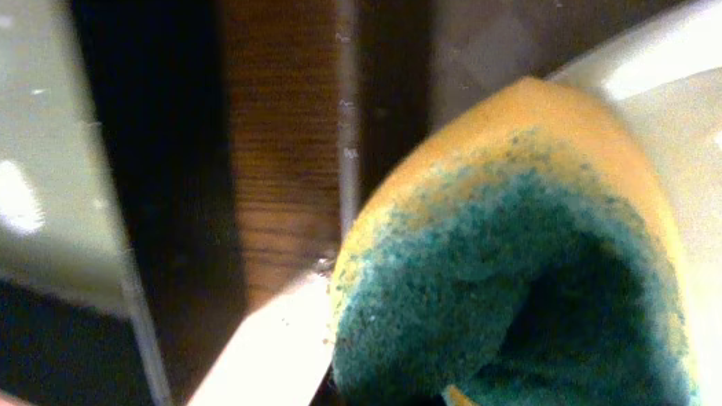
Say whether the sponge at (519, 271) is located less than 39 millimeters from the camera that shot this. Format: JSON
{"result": false}
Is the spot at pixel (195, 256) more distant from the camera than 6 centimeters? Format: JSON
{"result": true}
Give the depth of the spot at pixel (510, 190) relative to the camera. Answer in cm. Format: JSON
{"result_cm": 7.3}
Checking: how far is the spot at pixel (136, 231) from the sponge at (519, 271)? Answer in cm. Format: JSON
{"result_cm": 7.4}
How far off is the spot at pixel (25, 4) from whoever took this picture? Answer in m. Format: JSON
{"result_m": 0.128}
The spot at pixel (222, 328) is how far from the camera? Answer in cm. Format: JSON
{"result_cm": 12.3}
